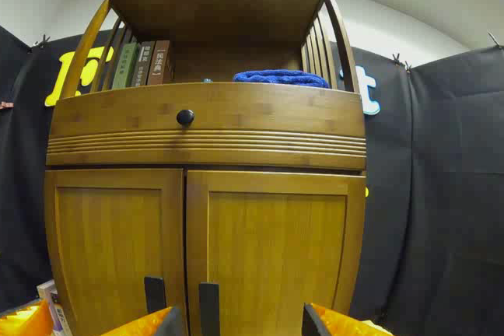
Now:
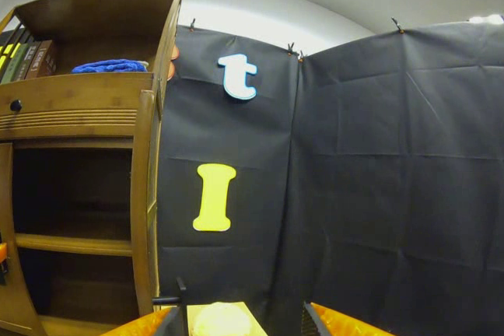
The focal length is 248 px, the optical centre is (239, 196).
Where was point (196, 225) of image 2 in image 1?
hidden
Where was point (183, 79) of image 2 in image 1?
hidden
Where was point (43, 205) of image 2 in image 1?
hidden
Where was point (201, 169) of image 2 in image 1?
hidden
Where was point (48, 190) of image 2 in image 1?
hidden
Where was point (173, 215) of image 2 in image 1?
hidden
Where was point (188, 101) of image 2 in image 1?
hidden
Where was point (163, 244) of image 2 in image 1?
hidden
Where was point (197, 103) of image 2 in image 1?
hidden
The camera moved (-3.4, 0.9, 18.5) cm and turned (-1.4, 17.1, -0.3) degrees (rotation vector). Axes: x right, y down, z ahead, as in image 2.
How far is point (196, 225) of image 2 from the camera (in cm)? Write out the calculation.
Same point in image 1: hidden, so can't triangulate
Estimated depth ≈ 58.3 cm
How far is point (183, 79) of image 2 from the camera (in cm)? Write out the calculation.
Same point in image 1: hidden, so can't triangulate
Estimated depth ≈ 55.2 cm
